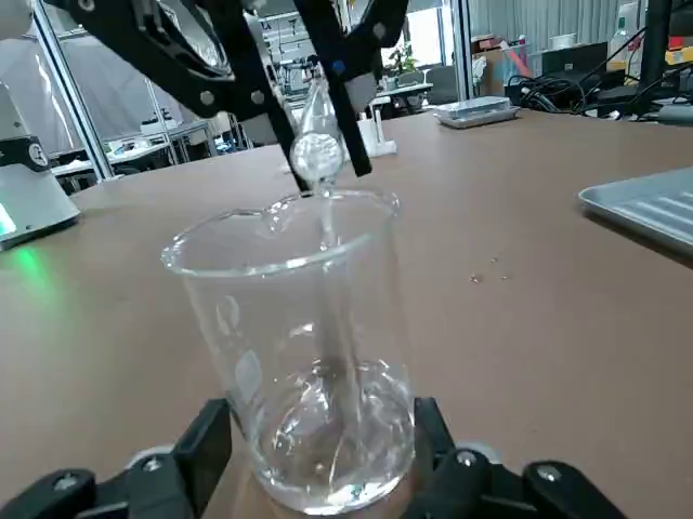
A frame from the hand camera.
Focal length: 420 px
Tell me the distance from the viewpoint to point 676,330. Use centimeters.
19.9 centimeters.
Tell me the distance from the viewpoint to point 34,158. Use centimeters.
65.2 centimeters.
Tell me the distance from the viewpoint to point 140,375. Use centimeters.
24.9 centimeters.
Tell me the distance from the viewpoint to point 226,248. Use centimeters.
15.1 centimeters.
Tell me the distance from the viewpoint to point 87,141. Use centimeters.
124.0 centimeters.
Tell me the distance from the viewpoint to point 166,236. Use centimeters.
54.2 centimeters.
